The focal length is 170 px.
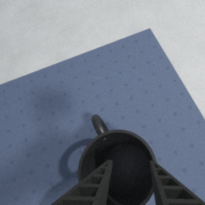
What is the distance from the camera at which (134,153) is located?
0.243 m

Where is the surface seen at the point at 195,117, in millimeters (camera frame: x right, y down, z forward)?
(146, 24, 245)

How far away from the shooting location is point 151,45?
310 millimetres

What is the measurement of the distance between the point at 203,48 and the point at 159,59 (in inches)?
3.39

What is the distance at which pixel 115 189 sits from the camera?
9.17 inches

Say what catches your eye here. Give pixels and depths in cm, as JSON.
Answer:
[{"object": "mug", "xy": [124, 166], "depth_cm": 24.1}]

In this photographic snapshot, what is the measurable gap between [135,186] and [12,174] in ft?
0.623

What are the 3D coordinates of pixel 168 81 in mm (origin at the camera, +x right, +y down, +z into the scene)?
(116, -37, 276)

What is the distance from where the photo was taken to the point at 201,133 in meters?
0.234

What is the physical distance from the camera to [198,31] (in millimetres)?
301

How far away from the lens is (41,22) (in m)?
0.397

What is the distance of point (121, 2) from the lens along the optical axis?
0.371 m

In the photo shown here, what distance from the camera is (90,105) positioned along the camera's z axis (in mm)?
293
